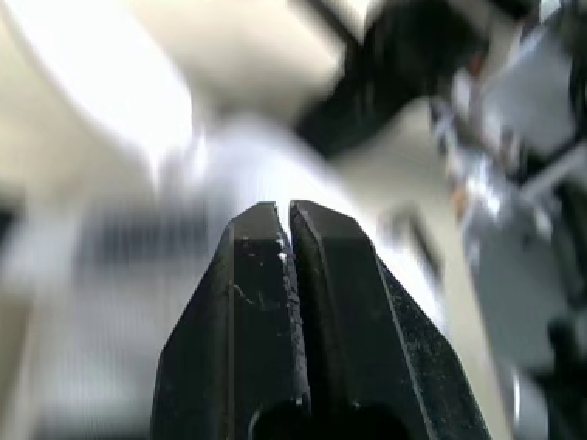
### which is nearer, point (415,45) or point (449,223)
Tell me briefly.
Point (415,45).

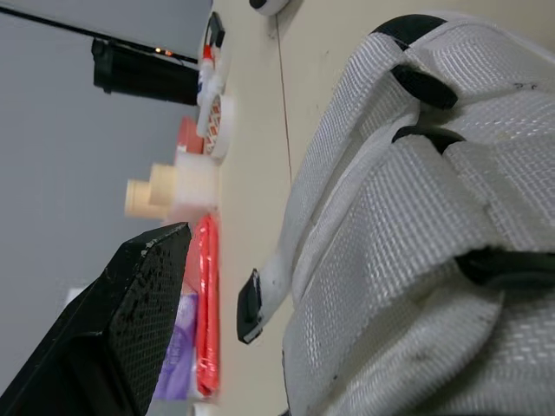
### which is nearer, point (274,34) or point (210,137)
Tell me briefly.
Point (274,34).

